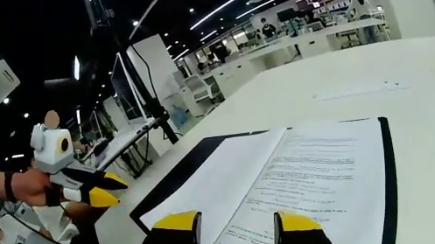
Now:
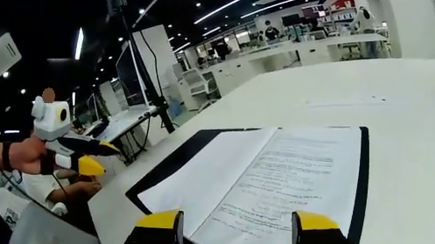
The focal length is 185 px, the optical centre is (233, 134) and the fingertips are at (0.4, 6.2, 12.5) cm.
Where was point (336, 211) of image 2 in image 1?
[364, 224]
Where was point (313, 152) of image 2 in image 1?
[330, 154]
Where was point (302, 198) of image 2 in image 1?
[323, 213]
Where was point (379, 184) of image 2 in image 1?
[409, 183]
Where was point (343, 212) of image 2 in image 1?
[373, 224]
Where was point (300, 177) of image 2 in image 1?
[318, 187]
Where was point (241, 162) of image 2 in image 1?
[248, 172]
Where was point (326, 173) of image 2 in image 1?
[348, 178]
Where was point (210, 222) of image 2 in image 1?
out of view
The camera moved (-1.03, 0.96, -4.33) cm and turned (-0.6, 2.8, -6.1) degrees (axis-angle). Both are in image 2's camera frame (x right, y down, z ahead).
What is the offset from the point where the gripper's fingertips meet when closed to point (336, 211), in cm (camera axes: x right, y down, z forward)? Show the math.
Same point in image 1: (364, 224)
Lens distortion: too large to triangulate
Depth ≈ 18.0 cm
Right of the camera ≈ 12.0 cm
Down from the camera ≈ 9.0 cm
From the fingertips = (right, down, depth) - fingertips = (12.0, 9.0, 18.0) - (0.4, 6.2, 12.5) = (11.6, 2.8, 5.5) cm
Is that point where the fingertips would close? no
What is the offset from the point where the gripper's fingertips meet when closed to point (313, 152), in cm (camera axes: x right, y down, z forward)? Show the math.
Same point in image 1: (330, 154)
Lens distortion: too large to triangulate
Depth ≈ 29.4 cm
Right of the camera ≈ 13.6 cm
Down from the camera ≈ 3.1 cm
From the fingertips = (right, down, depth) - fingertips = (13.6, 3.1, 29.4) - (0.4, 6.2, 12.5) = (13.2, -3.1, 16.9) cm
Is that point where the fingertips would close? no
